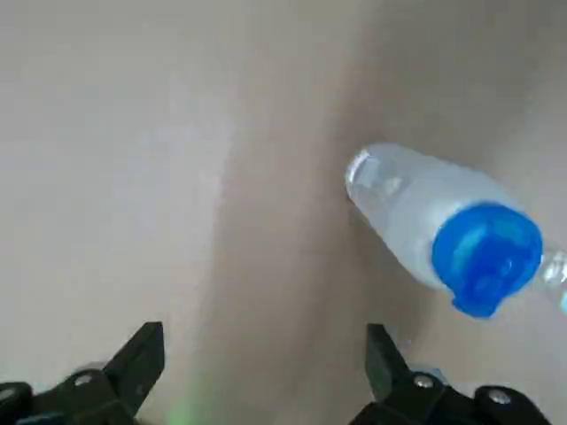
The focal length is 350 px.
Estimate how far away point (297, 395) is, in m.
0.565
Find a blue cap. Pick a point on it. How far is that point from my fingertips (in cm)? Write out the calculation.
Where the fingertips would meet: pixel (266, 328), depth ~ 15.6 cm
Blue cap: pixel (487, 247), depth ~ 19.3 cm
Ahead = object depth - fingertip depth = 19.3 - 15.6 = 3.7 cm
Right of the fingertips ~ 12.3 cm
Down from the fingertips ~ -3.4 cm
Total distance = sqrt(ahead**2 + right**2 + down**2) = sqrt(3.7**2 + 12.3**2 + (-3.4)**2) = 13.3 cm
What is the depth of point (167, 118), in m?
0.419
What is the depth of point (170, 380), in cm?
55.3
